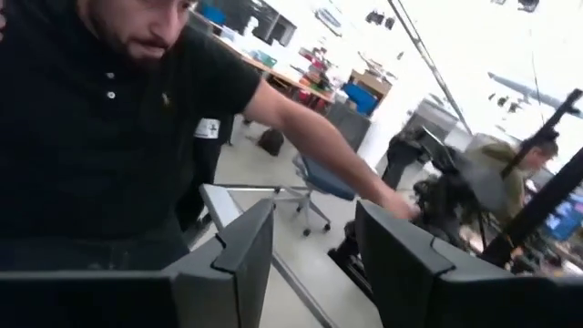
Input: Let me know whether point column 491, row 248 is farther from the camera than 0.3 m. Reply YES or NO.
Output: YES.
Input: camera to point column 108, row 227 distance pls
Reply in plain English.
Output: From the viewpoint of this photo, point column 108, row 227 is 60.3 cm away.
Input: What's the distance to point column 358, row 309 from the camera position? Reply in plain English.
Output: Point column 358, row 309 sits 212.2 cm from the camera.
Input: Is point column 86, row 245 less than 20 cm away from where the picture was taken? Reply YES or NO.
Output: NO.
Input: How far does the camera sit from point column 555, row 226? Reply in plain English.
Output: Point column 555, row 226 sits 240.3 cm from the camera.
